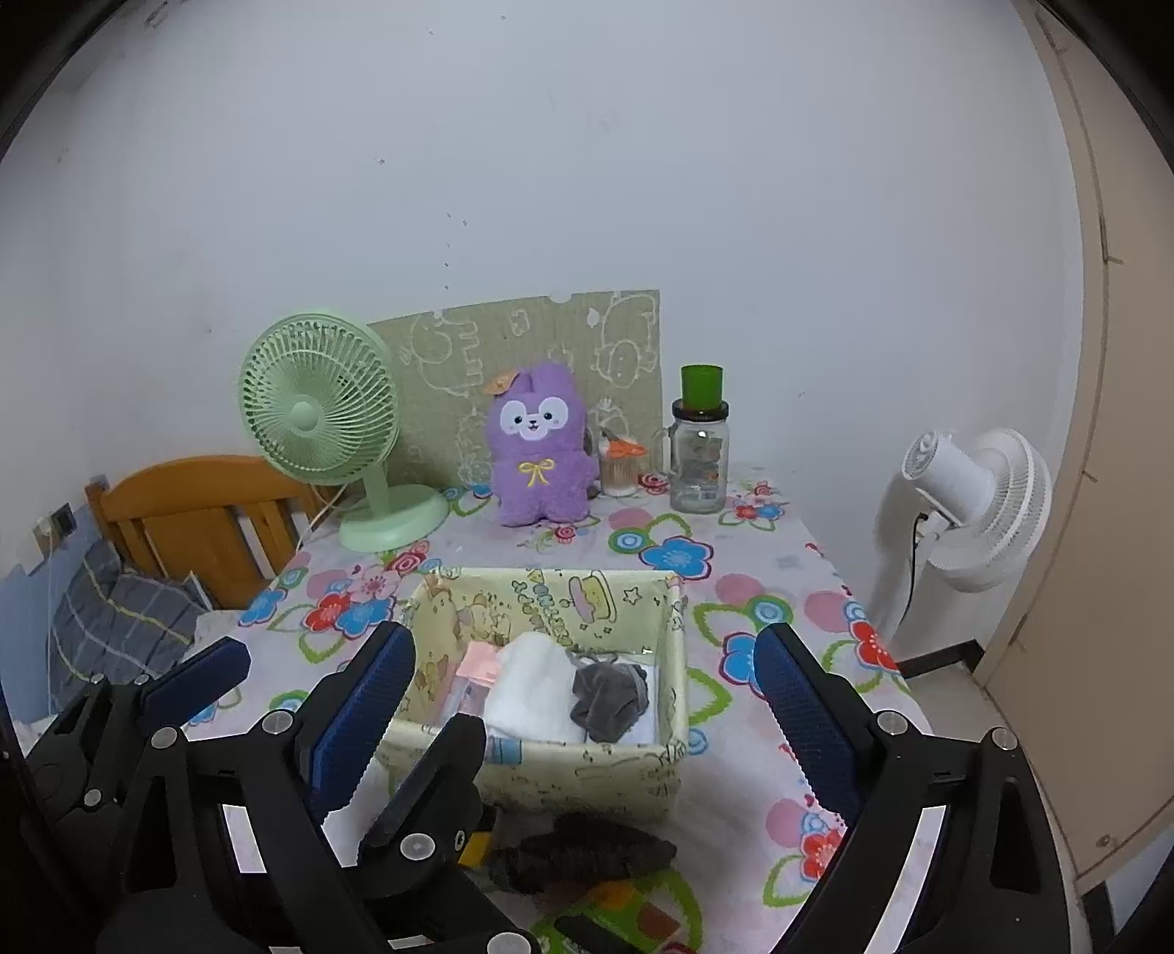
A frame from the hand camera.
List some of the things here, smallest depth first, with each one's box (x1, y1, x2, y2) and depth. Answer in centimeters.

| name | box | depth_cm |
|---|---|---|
| dark gray cloth | [570, 662, 649, 743] | 27.2 |
| white cloth | [483, 631, 586, 743] | 28.3 |
| white cloth | [619, 658, 658, 744] | 29.0 |
| pink cloth | [456, 641, 500, 688] | 33.1 |
| yellow patterned storage box | [376, 568, 688, 820] | 33.2 |
| green desk fan | [239, 314, 448, 553] | 41.4 |
| glass jar | [656, 399, 729, 514] | 54.1 |
| purple plush toy | [486, 363, 598, 526] | 56.5 |

